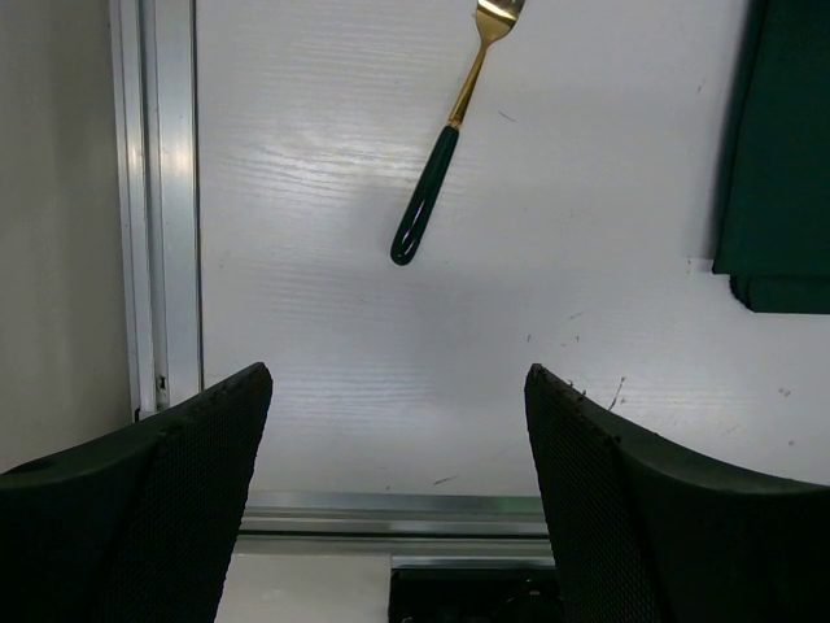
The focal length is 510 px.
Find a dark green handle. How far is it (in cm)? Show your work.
Pixel: (416, 217)
Endpoints: (397, 264), (452, 128)
Apparent span = √((452 − 397)² + (264 − 128)²) = 147 px
Real span ≈ 8.3 cm
Depth = focal length × real span ÷ apparent span = 510 × 8.3 ÷ 147 = 28.8 cm
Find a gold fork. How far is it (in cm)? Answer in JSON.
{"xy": [499, 25], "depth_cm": 28.2}
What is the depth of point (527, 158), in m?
0.300
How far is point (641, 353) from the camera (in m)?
0.333
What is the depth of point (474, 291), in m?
0.316
